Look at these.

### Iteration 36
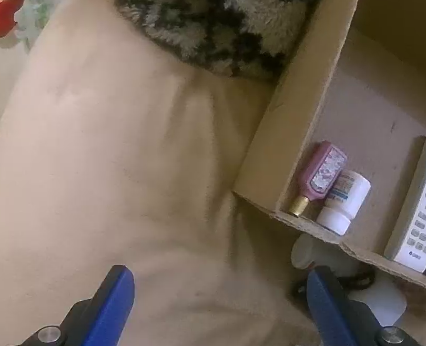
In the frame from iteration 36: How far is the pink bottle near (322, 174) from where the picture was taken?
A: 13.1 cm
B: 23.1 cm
B
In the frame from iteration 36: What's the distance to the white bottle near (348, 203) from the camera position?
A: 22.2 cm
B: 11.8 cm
A

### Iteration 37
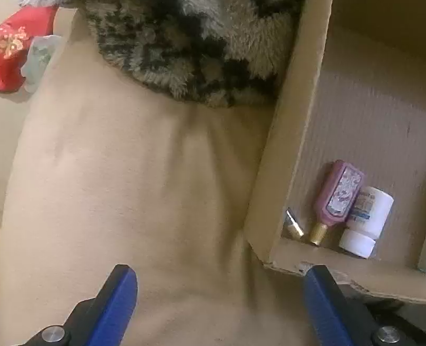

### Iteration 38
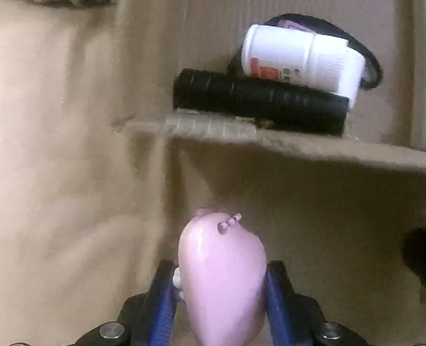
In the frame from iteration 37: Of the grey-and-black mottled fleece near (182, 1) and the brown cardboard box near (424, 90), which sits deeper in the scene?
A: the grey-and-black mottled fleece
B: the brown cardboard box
B

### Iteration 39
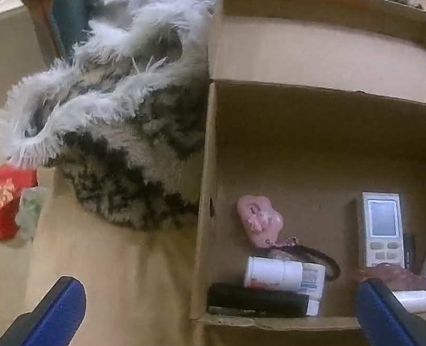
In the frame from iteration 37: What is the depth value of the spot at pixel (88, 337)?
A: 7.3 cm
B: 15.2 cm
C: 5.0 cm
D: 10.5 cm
A
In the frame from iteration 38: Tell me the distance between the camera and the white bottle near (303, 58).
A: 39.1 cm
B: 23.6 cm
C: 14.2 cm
C
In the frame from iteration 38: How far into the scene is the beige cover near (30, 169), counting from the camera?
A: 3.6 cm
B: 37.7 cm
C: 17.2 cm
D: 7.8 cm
C
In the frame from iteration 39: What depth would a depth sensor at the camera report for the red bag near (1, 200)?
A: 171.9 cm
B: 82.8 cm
B
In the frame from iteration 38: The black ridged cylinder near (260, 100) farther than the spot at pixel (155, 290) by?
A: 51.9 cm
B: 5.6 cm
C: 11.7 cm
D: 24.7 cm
B
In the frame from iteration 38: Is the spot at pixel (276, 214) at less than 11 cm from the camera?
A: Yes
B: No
B
